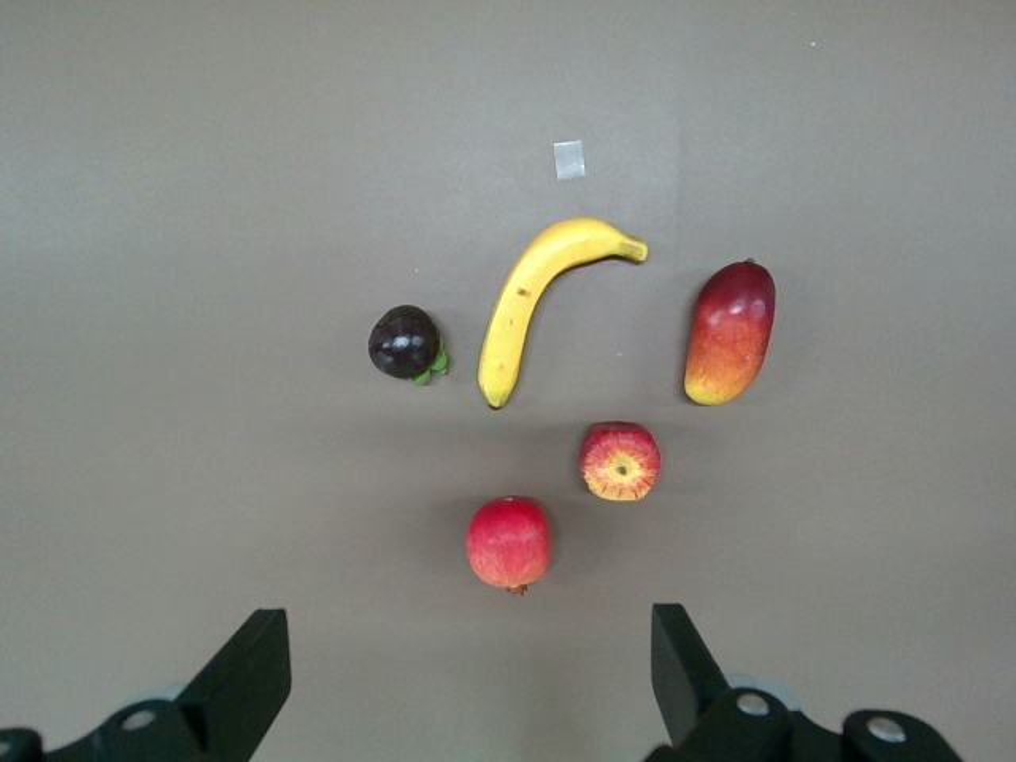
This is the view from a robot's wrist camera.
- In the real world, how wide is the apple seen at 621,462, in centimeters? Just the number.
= 6.6
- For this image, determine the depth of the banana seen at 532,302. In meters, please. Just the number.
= 0.513
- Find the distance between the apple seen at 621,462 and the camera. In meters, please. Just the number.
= 0.503
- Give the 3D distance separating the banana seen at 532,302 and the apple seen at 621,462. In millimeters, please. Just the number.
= 151
